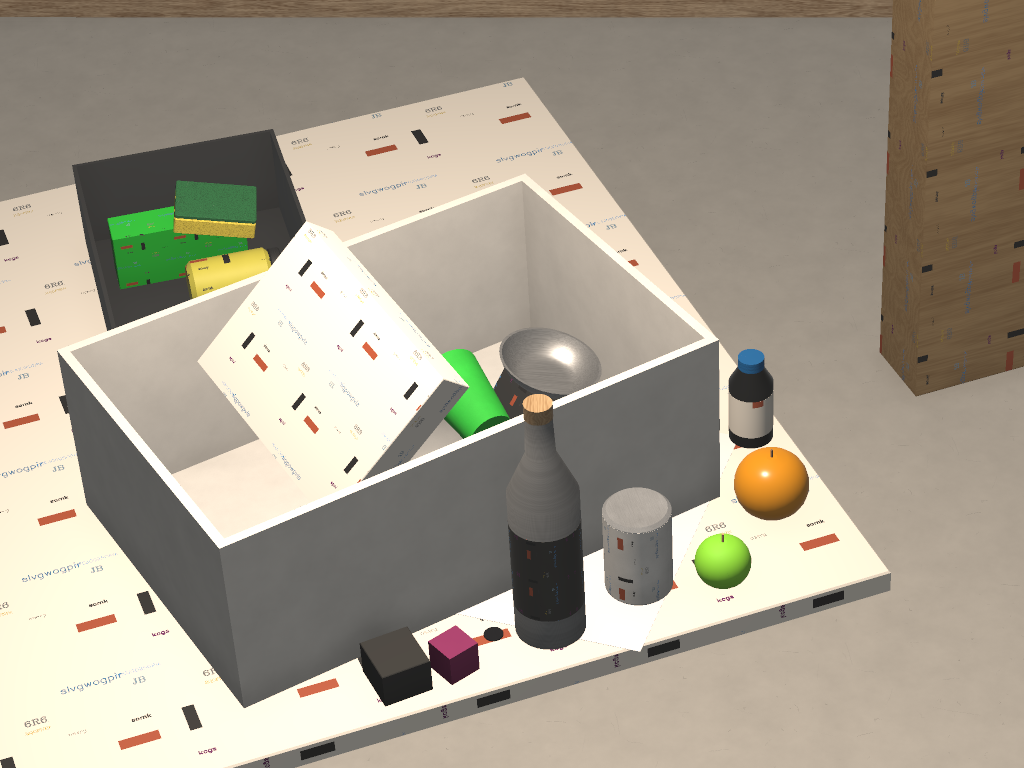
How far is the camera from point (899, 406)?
4.341m

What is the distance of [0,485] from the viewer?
10.327 ft

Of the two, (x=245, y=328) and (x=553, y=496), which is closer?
(x=553, y=496)

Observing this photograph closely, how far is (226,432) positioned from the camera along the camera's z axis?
3154 millimetres

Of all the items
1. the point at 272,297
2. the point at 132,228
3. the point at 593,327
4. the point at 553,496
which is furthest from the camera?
the point at 132,228

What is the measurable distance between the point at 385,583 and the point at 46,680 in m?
0.376

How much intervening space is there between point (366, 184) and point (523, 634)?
92.0cm

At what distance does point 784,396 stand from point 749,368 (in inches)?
51.77

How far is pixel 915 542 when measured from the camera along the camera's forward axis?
13.386 feet

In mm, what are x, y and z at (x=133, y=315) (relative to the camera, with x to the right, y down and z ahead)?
(-471, -85, 3396)

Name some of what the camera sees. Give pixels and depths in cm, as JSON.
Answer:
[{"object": "cube", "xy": [454, 655], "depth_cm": 282.8}, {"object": "bowl", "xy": [549, 361], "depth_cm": 306.2}]

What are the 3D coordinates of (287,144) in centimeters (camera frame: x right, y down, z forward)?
(-30.4, -32.5, 369.8)

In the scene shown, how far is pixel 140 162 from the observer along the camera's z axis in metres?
3.479

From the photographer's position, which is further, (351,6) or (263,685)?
(351,6)

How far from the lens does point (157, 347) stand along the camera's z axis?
303.6cm

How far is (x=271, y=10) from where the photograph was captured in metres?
5.420

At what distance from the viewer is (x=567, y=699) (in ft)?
12.642

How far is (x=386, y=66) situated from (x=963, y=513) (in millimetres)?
1668
